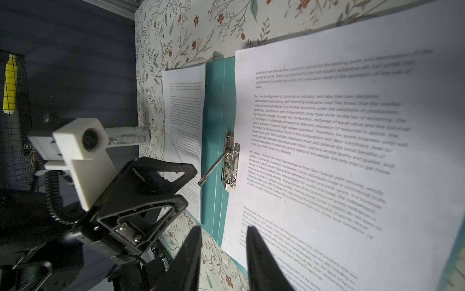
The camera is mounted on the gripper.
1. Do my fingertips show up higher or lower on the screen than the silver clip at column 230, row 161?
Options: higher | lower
lower
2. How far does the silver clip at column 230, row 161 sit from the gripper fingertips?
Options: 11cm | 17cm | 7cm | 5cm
17cm
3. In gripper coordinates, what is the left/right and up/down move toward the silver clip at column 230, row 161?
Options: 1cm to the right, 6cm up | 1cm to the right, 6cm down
1cm to the right, 6cm down
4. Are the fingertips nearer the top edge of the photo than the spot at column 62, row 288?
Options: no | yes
yes
